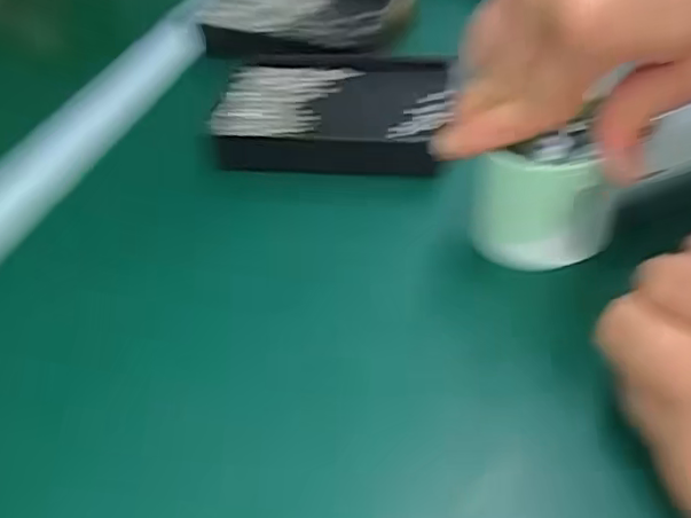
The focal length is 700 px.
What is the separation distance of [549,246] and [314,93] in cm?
18.7

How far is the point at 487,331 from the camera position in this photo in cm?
50.2

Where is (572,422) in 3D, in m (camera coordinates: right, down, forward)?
(0.170, 0.123, 0.515)

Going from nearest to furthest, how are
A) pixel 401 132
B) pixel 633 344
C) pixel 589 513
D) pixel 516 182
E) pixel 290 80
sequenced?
pixel 633 344, pixel 516 182, pixel 401 132, pixel 290 80, pixel 589 513

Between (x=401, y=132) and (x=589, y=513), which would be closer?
(x=401, y=132)

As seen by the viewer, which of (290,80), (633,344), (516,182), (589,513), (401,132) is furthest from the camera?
(589,513)

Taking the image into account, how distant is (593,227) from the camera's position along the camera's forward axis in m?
0.309

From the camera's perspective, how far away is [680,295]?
0.222 meters

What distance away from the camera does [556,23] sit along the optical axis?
0.235 meters

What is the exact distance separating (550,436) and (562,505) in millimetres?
54

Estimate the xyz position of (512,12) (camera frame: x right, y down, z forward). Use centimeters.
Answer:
(6.2, -9.1, 25.5)

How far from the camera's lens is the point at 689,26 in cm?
22.6

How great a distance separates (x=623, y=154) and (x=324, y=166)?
0.174 m

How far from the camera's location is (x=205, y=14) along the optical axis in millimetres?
505

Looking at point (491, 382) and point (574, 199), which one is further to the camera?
point (491, 382)

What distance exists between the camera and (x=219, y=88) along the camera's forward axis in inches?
16.88

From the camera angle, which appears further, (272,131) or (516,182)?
(272,131)

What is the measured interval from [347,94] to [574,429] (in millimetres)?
299

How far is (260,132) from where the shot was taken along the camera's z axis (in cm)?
40.3

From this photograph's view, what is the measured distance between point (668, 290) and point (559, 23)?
9.8 cm

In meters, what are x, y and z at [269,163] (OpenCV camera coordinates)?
(-0.043, -0.055, 0.400)

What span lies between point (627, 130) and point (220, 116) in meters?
0.231

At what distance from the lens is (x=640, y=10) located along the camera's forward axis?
223mm
